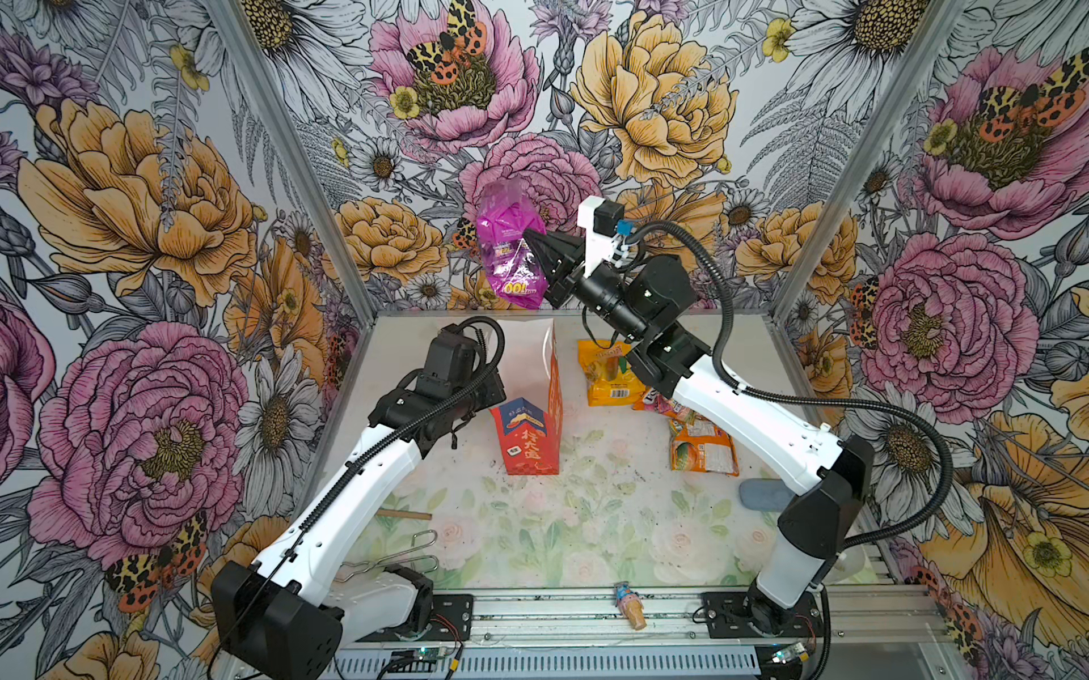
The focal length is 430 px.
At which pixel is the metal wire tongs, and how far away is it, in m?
(382, 561), 0.814 m
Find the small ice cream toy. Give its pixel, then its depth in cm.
(630, 604), 74.4 cm
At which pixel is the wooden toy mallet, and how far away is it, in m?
(383, 512), 0.874 m
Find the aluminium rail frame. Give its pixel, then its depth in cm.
(651, 634), 74.8 cm
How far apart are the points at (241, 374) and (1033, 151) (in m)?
1.293
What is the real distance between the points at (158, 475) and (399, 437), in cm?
40.9
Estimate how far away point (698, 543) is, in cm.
84.1
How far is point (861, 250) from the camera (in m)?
0.952
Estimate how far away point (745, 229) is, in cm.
107.3
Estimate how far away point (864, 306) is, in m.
0.943
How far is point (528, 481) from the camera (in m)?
0.923
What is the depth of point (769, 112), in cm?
86.8
